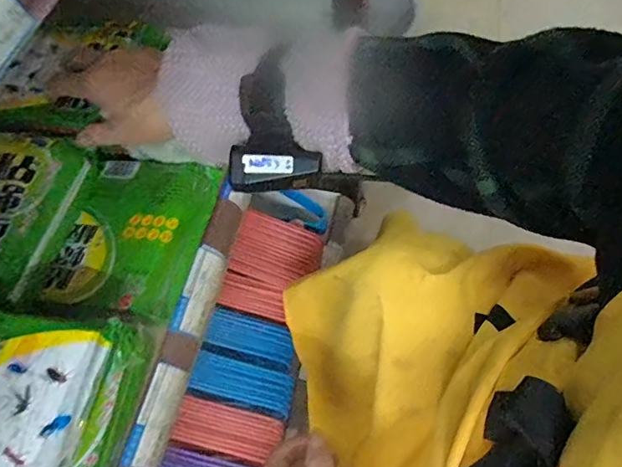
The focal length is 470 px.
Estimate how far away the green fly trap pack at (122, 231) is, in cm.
40.9
